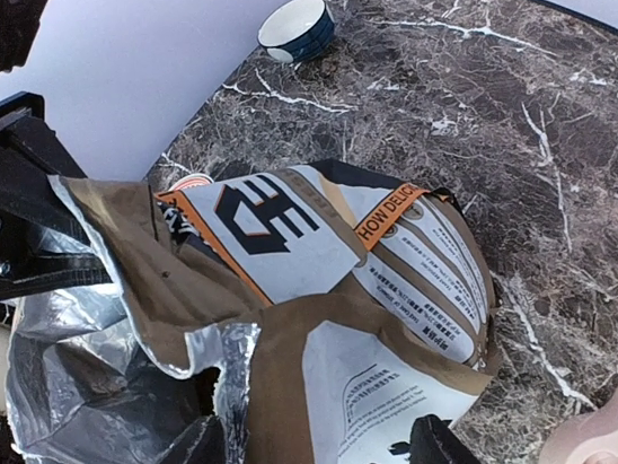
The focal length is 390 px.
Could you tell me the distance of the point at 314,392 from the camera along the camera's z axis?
114 millimetres

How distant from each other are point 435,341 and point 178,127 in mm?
656

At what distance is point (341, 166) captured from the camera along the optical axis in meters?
0.24

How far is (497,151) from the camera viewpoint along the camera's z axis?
0.36 metres

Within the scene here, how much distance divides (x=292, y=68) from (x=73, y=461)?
0.56 metres

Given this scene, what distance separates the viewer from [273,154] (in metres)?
0.51

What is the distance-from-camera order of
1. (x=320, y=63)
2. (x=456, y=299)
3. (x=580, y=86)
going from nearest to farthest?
(x=456, y=299)
(x=580, y=86)
(x=320, y=63)

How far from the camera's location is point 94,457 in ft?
0.43

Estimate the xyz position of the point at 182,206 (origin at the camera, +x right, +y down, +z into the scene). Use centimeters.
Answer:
(-5.1, -1.1, 15.1)

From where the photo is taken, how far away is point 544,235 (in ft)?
1.00

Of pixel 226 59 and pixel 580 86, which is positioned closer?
pixel 580 86

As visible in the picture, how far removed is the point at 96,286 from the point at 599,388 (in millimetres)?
354

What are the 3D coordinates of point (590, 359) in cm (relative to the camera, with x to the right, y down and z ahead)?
(23.2, 10.4, 24.8)

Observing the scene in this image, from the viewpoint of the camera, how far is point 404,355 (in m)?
0.15

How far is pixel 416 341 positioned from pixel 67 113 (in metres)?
0.65

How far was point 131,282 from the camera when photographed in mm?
98

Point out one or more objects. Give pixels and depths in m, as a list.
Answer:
- small bowl (296, 26): 0.493 m

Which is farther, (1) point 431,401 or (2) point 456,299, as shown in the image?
(2) point 456,299
